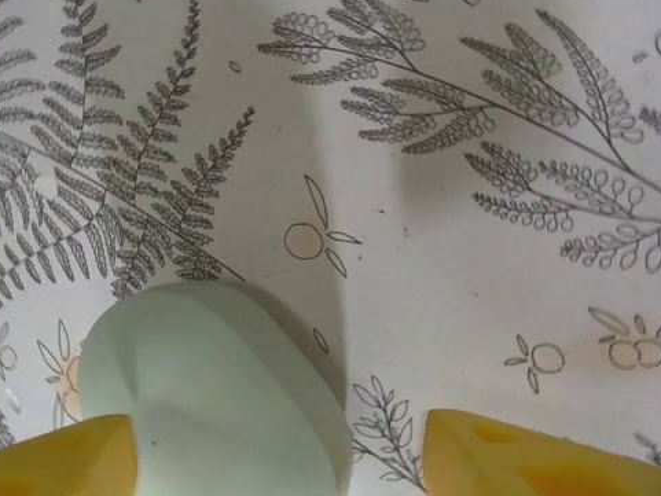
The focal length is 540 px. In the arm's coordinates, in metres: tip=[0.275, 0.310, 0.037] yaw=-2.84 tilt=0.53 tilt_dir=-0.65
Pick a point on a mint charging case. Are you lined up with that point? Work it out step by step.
Mint charging case: at (221, 415)
Going straight down, the gripper lands at: (280, 438)
Offset right in the image ~ -0.011 m
Offset up in the image ~ 0.003 m
Image right, in the arm's axes = (cos(yaw), sin(yaw)) = (cos(-2.84), sin(-2.84)) = (-0.955, -0.297)
Image up, in the arm's axes = (-sin(yaw), cos(yaw)) = (0.297, -0.955)
Move = offset right * image right + offset up * image up = -0.011 * (-0.955, -0.297) + 0.003 * (0.297, -0.955) = (0.011, 0.000) m
New position = tip + move = (0.275, 0.310) + (0.011, 0.000) = (0.286, 0.310) m
Distance to move = sqrt(0.011**2 + 0.000**2) = 0.011 m
Lined up (within 0.02 m)? 0.011 < 0.02, so yes
